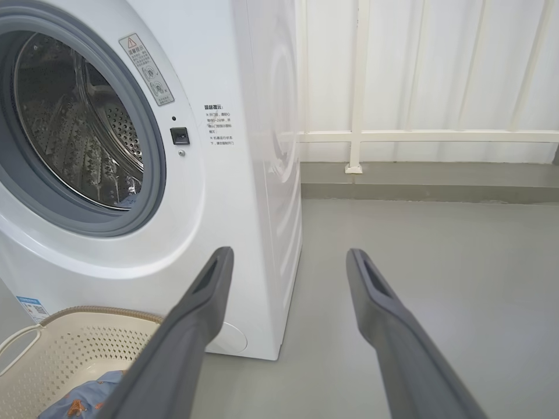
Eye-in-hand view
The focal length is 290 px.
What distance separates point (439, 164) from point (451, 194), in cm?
20.2 cm
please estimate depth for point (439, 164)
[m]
1.156 m
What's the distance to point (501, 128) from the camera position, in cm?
102.6 cm
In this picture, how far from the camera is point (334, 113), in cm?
107.4 cm
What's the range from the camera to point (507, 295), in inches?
24.9 in
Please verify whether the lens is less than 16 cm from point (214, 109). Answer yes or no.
no
